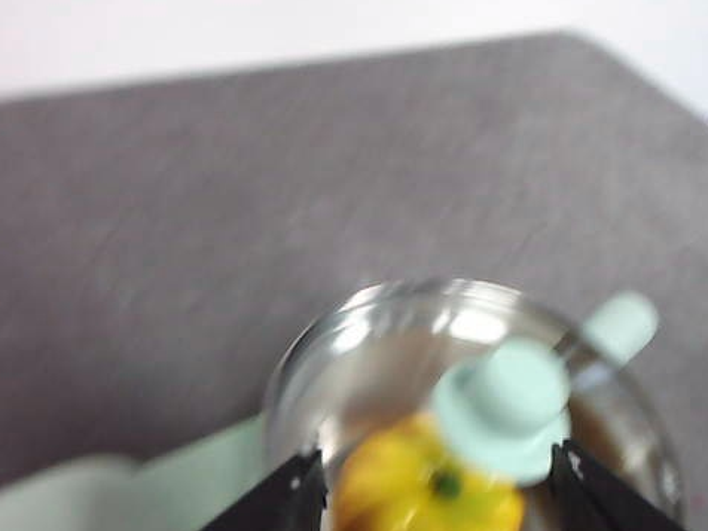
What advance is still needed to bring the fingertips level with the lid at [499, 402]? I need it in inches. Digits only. 3.5
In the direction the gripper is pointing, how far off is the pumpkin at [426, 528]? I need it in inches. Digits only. 4.3
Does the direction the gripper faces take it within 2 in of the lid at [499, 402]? Yes
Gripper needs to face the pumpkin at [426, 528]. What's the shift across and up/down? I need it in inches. 0.2 left, 4.0 down
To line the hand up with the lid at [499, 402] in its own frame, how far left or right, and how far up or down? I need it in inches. 0.7 right, 1.4 down
